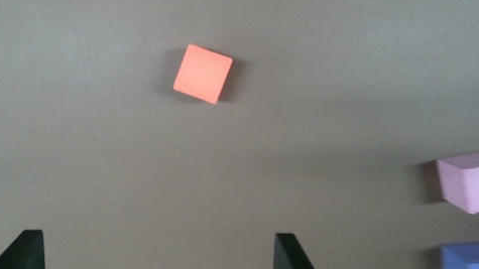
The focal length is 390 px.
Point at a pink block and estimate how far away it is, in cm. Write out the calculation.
Pixel: (471, 176)
Edges: (469, 154), (478, 212)
Size in the image = √((478 − 469)² + (212 − 154)²) = 59 px
Real size ≈ 7.7 cm
Distance from the camera = focal length × real size / size in the image = 390 × 7.7 / 59 = 50.9 cm
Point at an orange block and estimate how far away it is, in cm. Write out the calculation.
Pixel: (203, 73)
Edges: (194, 96), (210, 51)
Size in the image = √((210 − 194)² + (96 − 51)²) = 48 px
Real size ≈ 6.1 cm
Distance from the camera = focal length × real size / size in the image = 390 × 6.1 / 48 = 49.6 cm
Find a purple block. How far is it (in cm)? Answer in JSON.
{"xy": [471, 266], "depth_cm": 50.1}
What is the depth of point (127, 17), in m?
0.57
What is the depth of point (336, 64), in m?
0.55
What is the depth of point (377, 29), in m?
0.54
